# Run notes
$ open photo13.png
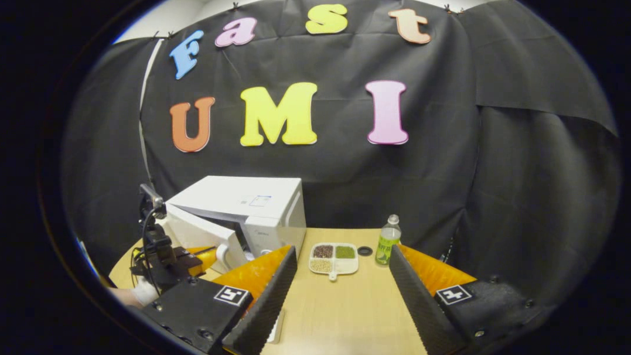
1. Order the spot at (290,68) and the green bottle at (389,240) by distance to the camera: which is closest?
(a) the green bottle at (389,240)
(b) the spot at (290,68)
(a) the green bottle at (389,240)
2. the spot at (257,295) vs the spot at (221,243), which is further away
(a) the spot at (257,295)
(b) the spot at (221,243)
(b) the spot at (221,243)
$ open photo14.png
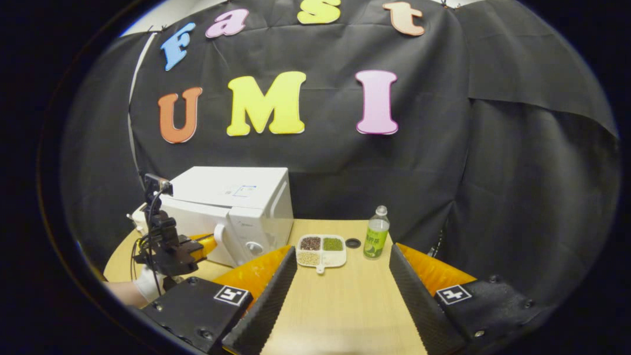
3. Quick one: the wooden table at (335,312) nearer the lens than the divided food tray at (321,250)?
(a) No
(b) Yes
(b) Yes
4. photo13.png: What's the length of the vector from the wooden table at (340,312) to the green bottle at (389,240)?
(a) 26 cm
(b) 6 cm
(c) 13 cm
(a) 26 cm
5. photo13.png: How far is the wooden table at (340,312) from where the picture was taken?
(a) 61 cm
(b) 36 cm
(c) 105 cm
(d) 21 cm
(b) 36 cm
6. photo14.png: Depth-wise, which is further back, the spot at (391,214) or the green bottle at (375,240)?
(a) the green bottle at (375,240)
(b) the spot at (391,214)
(b) the spot at (391,214)
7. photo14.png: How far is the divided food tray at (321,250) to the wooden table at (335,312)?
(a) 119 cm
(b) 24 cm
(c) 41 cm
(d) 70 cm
(b) 24 cm
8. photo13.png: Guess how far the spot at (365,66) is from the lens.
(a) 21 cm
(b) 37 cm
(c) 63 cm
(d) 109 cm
(c) 63 cm
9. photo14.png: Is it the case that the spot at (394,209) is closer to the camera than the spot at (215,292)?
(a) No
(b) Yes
(a) No
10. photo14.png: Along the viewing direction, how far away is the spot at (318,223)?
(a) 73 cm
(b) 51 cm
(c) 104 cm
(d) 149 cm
(a) 73 cm
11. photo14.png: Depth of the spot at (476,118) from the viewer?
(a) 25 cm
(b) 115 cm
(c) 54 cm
(c) 54 cm
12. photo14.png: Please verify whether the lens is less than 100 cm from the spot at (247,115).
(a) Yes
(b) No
(a) Yes
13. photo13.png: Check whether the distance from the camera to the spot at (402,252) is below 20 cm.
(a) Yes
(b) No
(a) Yes
